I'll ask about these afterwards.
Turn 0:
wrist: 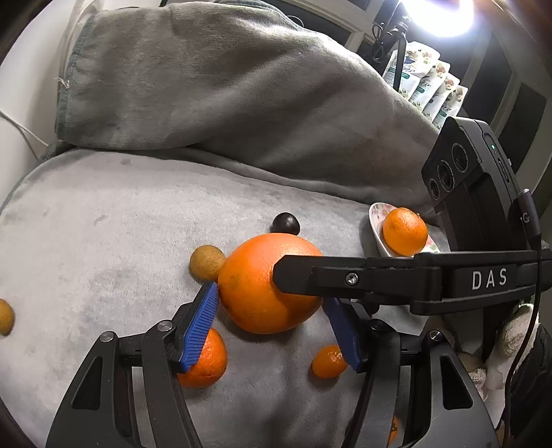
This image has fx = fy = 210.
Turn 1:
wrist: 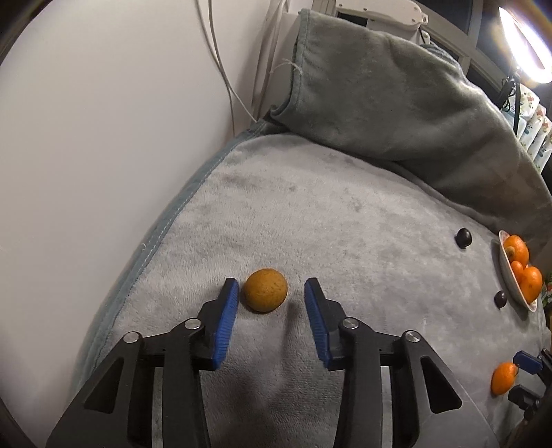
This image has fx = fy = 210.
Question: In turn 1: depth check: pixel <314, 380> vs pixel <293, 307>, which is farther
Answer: Pixel <293, 307>

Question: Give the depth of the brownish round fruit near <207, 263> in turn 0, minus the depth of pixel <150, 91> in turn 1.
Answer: 5 centimeters

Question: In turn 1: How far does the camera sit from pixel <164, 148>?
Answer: 13 centimeters

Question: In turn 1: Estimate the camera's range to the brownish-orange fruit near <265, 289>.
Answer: 11 centimeters

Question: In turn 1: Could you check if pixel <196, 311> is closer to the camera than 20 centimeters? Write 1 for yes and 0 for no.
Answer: 1

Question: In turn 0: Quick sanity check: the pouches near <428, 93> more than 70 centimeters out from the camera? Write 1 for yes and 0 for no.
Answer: 0

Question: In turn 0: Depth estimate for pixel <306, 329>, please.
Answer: 15 centimeters

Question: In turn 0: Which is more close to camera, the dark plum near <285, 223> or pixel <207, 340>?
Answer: Pixel <207, 340>

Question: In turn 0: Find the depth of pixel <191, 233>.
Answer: 17 centimeters

